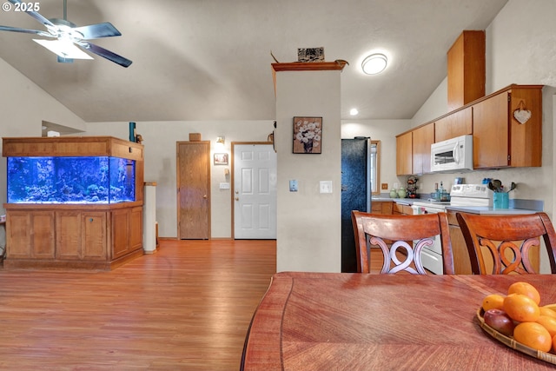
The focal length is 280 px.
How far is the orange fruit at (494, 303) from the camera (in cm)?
68.9
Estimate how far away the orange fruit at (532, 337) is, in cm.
54.7
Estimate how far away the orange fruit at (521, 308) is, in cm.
58.8
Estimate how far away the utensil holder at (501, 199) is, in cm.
304.1
